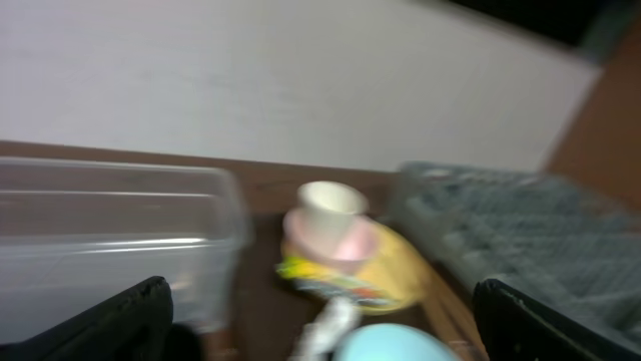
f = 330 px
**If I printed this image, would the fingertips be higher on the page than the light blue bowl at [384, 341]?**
yes

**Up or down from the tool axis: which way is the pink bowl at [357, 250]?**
down

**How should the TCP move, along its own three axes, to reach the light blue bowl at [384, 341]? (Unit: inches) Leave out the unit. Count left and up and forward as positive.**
-2.3, -8.0, 5.5

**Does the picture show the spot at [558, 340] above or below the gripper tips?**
below

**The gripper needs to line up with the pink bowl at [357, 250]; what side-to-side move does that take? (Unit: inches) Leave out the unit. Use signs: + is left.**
-1.7

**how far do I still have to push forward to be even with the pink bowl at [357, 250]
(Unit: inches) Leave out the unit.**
10.3

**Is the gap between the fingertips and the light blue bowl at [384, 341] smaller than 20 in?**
yes

